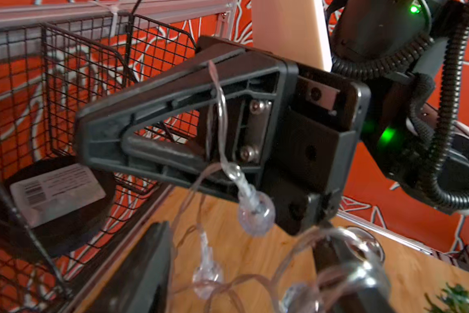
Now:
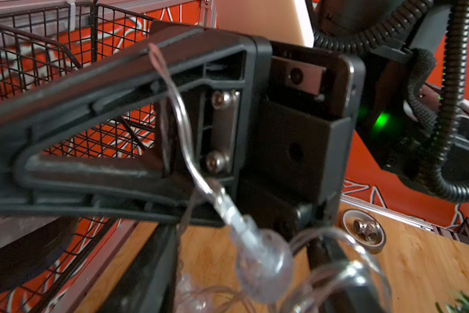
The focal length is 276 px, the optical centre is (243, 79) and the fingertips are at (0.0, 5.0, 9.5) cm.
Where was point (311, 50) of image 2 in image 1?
[328, 74]
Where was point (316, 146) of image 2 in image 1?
[327, 150]
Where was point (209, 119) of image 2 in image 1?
[245, 121]
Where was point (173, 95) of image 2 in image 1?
[220, 100]
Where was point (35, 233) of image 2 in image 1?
[79, 210]
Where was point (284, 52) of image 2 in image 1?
[307, 73]
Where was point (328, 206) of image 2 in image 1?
[332, 198]
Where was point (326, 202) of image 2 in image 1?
[331, 194]
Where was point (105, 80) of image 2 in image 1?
[181, 84]
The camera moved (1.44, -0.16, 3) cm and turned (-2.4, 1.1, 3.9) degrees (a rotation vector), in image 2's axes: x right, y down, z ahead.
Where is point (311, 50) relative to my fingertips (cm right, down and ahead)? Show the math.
Match in image 1: (328, 74)
Lens distortion: small, but non-square pixels can throw off triangulation
Estimated depth ≈ 9.7 cm
Right of the camera = (x - centre x) × depth / focal length = (311 - 243) × 9.7 / 276 = 2.4 cm
Down from the camera = (y - centre y) × depth / focal length = (50 - 79) × 9.7 / 276 = -1.0 cm
From the fingertips = (right, down, depth) - fingertips = (2.4, -1.0, 9.7) - (0.0, 5.0, 9.5) = (2.4, -6.0, 0.2) cm
Between the fingers? no
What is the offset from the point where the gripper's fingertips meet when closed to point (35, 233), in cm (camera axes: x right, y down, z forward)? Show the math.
Match in image 1: (79, 210)
Lens distortion: small
Corrected for the turn = (79, 210) rotated by (2.4, -1.1, -3.9) degrees = (84, 208)
Shift in x = 84 - 35 = 49 px
Pixels from centre = 84 - 243 = -159 px
Depth = (focal length × move right - pixels from centre × move ahead) / shift = (276 × 1.44 - (-159) × 3) / 49 = (397.44 - (-477)) / 49 = 874.44 / 49 = 17.8 cm
Right of the camera ≈ -13.5 cm
Down from the camera ≈ 9.4 cm
From the fingertips = (right, down, depth) - fingertips = (-13.5, 9.4, 17.8) - (0.0, 5.0, 9.5) = (-13.5, 4.4, 8.3) cm
Between the fingers? no
